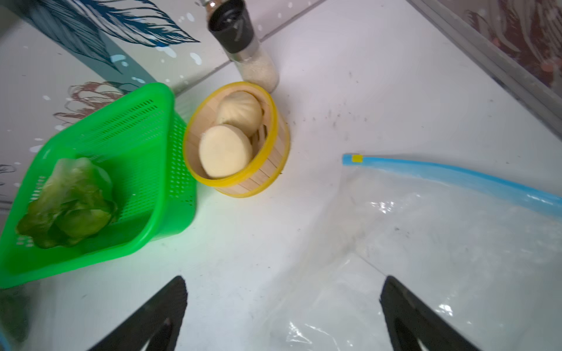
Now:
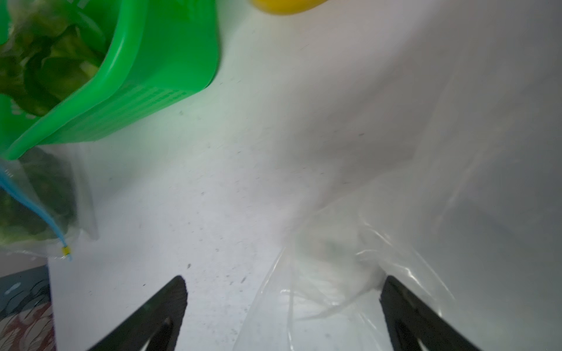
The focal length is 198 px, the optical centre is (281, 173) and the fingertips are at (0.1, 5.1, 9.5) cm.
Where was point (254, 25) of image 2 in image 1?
[217, 198]
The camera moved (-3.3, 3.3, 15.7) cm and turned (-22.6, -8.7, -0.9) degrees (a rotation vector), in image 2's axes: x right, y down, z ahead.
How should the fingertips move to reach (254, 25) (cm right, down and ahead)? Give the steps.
Same point in image 1: (217, 198)
Lens distortion: small, but non-square pixels can throw off triangulation
Depth by eye ≈ 18.6 cm
Right of the camera ≈ -2.6 cm
Down from the camera ≈ -13.0 cm
From the fingertips = (right, down, depth) - fingertips = (-2.6, -13.0, 18.6) - (0.1, 5.1, 9.5) = (-2.7, -18.1, 9.1) cm
Between the fingers? no
